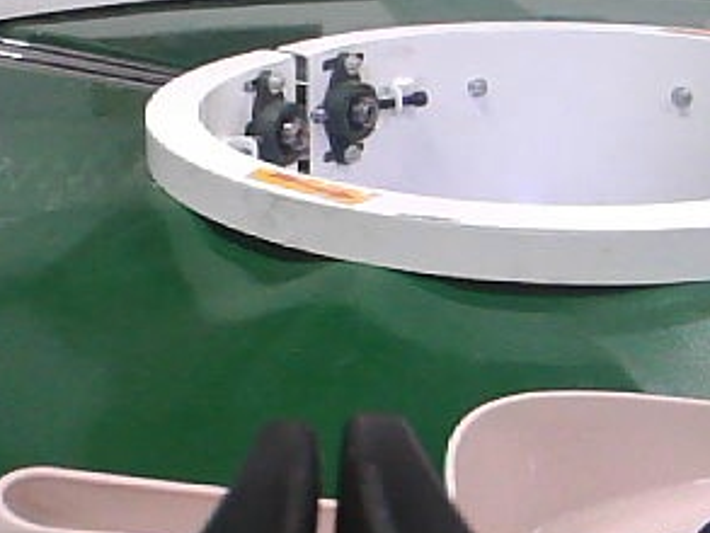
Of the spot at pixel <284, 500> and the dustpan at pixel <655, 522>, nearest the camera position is the spot at pixel <284, 500>.
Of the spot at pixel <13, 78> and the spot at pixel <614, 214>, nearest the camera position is the spot at pixel <614, 214>.
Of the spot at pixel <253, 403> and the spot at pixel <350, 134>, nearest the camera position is the spot at pixel <253, 403>.
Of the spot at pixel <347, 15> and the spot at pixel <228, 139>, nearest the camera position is the spot at pixel <228, 139>.
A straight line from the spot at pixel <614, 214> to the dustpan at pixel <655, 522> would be 24.5 centimetres long.
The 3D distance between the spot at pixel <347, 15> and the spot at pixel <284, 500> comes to 145.4 centimetres.
